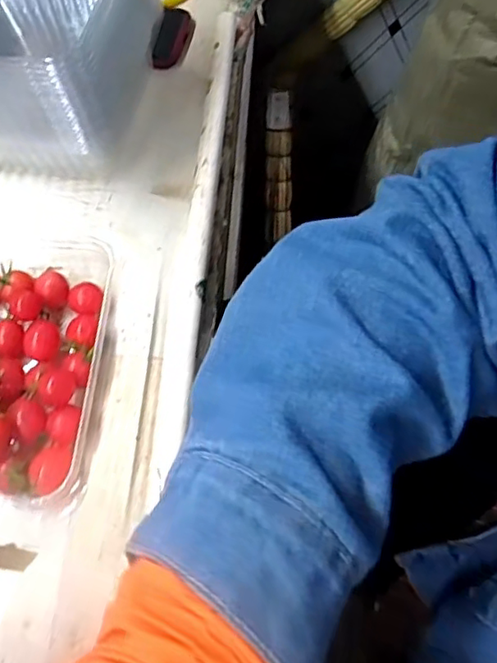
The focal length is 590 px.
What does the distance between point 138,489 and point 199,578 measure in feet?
0.635

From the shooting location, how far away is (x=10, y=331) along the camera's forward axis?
15.55 inches

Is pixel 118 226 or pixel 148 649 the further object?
pixel 118 226

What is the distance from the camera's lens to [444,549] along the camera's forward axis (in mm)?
376

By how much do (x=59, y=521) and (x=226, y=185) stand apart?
270 mm

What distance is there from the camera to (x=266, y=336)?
259 millimetres

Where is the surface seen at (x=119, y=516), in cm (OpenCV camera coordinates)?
(-8.1, 10.6, 37.6)

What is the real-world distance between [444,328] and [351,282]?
0.126 ft

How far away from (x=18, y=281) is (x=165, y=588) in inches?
10.57

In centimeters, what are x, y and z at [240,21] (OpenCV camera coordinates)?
(-0.7, -31.0, 54.1)

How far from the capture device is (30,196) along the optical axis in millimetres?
465

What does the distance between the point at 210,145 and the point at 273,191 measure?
22.19 inches

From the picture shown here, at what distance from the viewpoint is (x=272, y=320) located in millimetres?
261

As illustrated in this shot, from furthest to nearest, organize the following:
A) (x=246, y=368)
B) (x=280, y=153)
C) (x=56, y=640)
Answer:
(x=280, y=153) > (x=56, y=640) > (x=246, y=368)

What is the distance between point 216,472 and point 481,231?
5.59 inches

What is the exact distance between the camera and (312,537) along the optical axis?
208 mm

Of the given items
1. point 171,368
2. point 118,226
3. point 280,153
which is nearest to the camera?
point 171,368

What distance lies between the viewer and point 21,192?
0.466 m

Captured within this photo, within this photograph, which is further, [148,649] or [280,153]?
[280,153]

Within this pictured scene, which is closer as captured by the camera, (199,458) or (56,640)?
(199,458)

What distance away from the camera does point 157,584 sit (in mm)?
199

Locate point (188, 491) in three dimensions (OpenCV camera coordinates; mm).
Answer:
(-24, 54, 224)

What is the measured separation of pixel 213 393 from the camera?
0.250 meters
